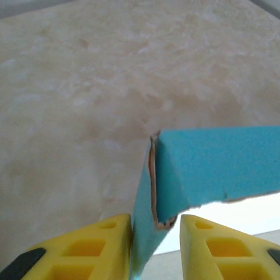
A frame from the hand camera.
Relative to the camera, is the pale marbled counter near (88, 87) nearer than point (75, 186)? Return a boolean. False
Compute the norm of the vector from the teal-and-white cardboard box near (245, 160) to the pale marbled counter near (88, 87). 20.8 cm.
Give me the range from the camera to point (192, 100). 26.1 cm.
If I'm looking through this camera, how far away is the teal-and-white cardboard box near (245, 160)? 6.4 cm.
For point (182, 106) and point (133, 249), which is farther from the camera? Point (182, 106).
